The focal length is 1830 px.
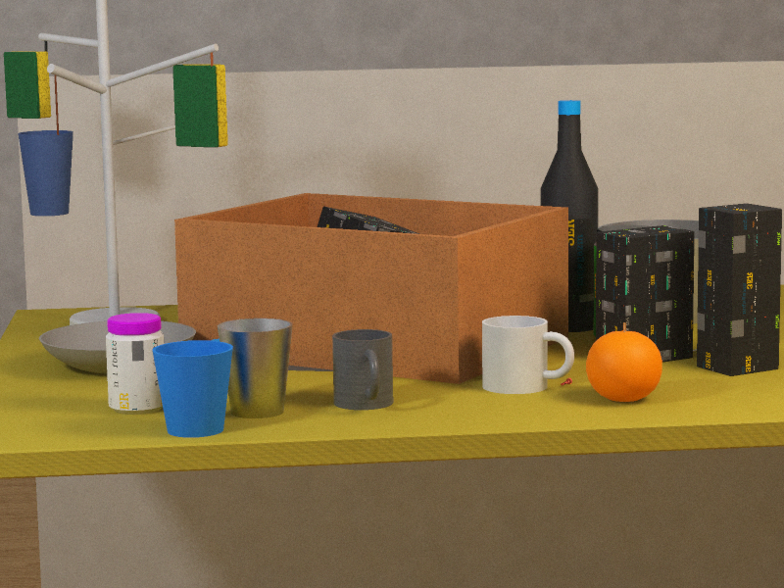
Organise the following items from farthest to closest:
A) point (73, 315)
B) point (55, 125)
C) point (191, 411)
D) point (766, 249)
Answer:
point (55, 125), point (73, 315), point (766, 249), point (191, 411)

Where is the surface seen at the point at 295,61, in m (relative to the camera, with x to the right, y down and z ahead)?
(-0.249, -0.600, 4.706)

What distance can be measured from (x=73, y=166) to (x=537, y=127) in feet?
2.42

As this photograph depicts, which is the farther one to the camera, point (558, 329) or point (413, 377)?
point (558, 329)

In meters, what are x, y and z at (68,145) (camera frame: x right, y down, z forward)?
(-0.425, -0.195, 2.396)

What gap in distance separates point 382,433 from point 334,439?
5.2 centimetres

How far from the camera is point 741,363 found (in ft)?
7.00

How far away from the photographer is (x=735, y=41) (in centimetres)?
497.6

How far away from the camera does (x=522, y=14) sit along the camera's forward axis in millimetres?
4825

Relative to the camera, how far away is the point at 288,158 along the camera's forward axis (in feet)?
9.47

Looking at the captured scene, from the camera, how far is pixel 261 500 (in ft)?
9.77

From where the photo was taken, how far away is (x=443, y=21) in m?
4.78

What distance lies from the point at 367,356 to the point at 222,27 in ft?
9.22

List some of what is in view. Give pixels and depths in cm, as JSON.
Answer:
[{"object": "sponge", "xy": [200, 105], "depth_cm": 236.8}, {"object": "jar", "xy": [133, 363], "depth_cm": 197.3}]

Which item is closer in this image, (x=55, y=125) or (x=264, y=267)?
(x=264, y=267)

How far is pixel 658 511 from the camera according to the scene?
3.05 m

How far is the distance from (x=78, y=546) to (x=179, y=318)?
800 millimetres

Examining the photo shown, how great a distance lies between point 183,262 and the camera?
2280mm
